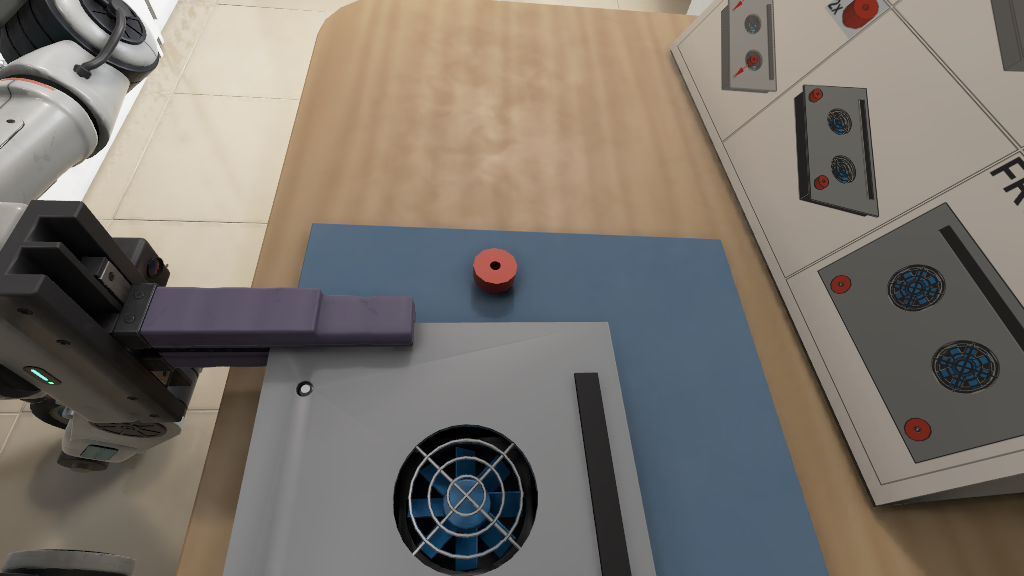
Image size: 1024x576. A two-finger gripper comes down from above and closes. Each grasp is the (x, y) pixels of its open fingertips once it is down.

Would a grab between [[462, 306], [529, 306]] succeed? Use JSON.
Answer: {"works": false, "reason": "slips"}

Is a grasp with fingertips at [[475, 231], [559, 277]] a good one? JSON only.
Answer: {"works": false, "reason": "misses"}

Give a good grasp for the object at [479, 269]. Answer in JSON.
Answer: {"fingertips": [[455, 272], [530, 281]]}

